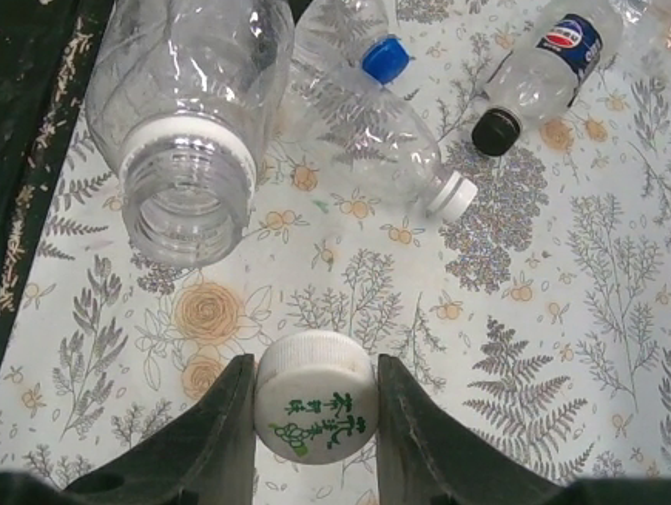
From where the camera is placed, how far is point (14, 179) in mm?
381

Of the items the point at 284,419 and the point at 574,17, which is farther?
the point at 574,17

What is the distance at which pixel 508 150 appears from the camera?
0.474 m

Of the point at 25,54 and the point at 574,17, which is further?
the point at 574,17

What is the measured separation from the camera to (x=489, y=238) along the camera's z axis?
0.442 m

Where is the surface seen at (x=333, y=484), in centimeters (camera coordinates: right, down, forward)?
(-0.1, 13.9, 35.5)

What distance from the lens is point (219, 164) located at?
11.9cm

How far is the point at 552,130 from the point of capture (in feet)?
1.614

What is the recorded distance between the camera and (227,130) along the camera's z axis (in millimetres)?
125

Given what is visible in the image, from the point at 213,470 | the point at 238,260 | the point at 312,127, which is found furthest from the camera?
the point at 312,127

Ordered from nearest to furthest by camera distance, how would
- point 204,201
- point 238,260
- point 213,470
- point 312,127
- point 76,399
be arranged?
point 213,470 < point 204,201 < point 76,399 < point 238,260 < point 312,127

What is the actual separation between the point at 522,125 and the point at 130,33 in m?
0.358

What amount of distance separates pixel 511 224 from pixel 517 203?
20 millimetres

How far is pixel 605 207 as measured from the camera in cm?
47.7

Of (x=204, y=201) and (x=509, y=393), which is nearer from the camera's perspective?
(x=204, y=201)

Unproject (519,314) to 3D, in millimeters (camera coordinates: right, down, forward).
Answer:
(129, 44, 426)

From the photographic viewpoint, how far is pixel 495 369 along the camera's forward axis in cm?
40.7

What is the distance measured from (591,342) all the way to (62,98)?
0.405 metres

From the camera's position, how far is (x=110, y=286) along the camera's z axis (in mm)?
366

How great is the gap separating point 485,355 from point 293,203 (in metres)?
0.166

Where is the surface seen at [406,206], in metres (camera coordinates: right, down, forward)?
(0.050, -0.032, 0.435)

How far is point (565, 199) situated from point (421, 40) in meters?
0.168

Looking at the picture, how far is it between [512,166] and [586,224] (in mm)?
72
